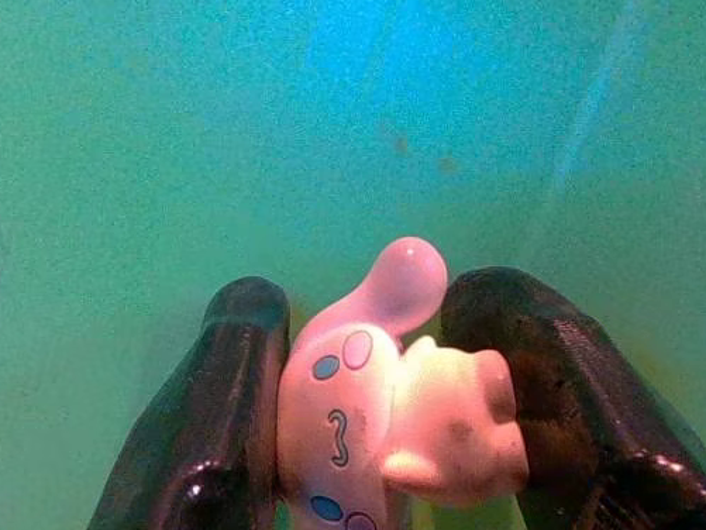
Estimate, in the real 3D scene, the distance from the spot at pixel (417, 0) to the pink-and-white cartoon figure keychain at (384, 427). 8.1 centimetres
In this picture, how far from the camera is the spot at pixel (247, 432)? 6.5 centimetres
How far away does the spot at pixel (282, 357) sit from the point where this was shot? 8.9 centimetres
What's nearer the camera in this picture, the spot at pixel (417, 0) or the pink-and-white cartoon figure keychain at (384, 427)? The pink-and-white cartoon figure keychain at (384, 427)
